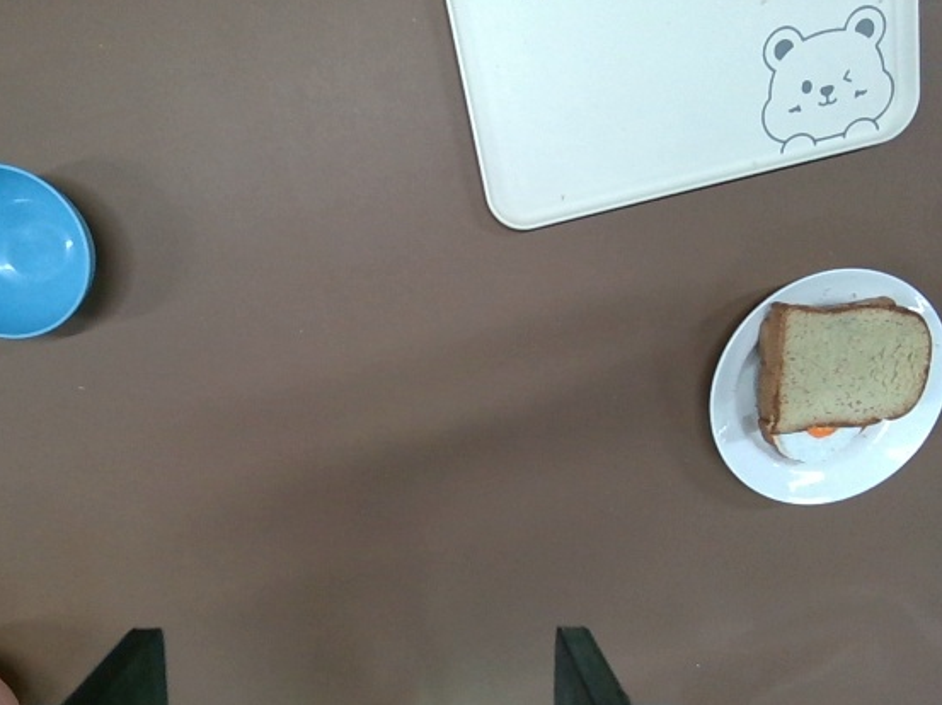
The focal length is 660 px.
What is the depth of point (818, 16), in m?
0.54
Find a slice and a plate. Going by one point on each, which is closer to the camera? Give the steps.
Slice: at (844, 366), depth ≈ 55.9 cm
Plate: at (884, 445), depth ≈ 62.8 cm
Compare the depths: 55.9 < 62.8
Answer: slice
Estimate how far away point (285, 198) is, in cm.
56.2
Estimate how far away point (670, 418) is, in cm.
62.7
